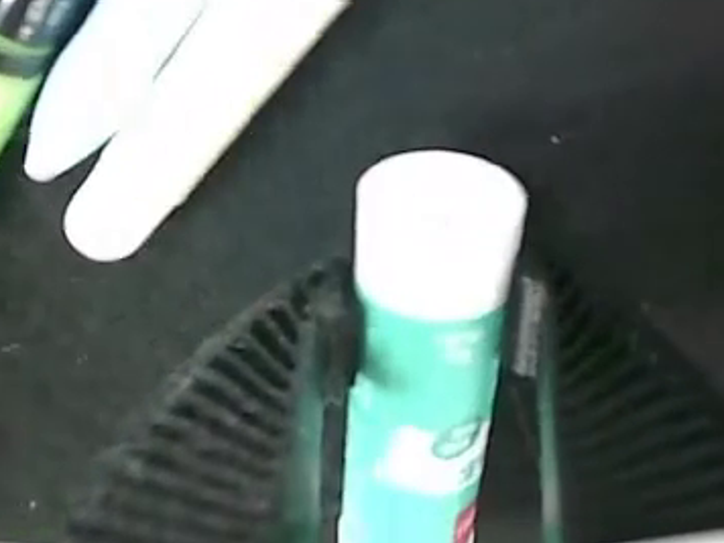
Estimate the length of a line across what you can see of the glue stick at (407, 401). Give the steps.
Actual span: about 2.0 cm
Endpoints: (348, 398), (492, 406)
Apparent span = sqrt((492 - 348)^2 + (406 - 398)^2) = 144 px
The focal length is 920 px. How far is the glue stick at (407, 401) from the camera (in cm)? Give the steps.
Distance = focal length * actual span / apparent span = 920 * 2.0 / 144 = 12.8 cm
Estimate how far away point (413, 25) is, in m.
0.121
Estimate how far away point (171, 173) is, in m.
0.128
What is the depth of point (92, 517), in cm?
8.4
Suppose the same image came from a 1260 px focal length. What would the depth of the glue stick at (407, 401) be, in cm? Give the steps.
Distance = focal length * actual span / apparent span = 1260 * 2.0 / 144 = 17.5 cm
